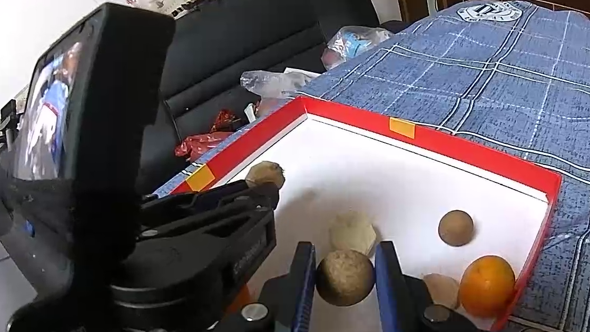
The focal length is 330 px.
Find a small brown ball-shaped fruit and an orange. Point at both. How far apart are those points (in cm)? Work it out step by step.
Small brown ball-shaped fruit: at (455, 228), depth ≈ 18.4 cm
Orange: at (487, 285), depth ≈ 14.2 cm
Offset across the image ≈ 2.2 cm
Depth offset = 18.4 − 14.2 = 4.2 cm
Total distance = √(offset across the image² + depth offset²) = √(2.2² + 4.2²) = 4.7 cm
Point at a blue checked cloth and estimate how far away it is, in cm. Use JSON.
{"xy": [583, 140], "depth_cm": 23.2}
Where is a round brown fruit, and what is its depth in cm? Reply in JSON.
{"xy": [345, 277], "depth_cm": 10.8}
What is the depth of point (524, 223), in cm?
19.2
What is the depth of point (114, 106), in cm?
7.0
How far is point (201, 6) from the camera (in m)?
1.019
